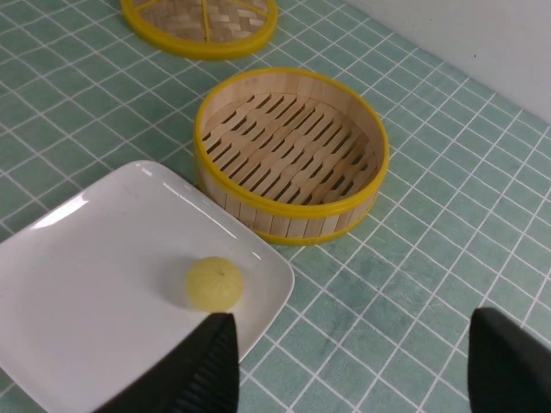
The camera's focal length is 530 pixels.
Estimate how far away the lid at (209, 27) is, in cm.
73.6
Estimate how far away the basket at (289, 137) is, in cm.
61.4
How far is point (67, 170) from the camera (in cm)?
58.3
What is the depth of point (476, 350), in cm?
11.3
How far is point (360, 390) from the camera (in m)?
0.505
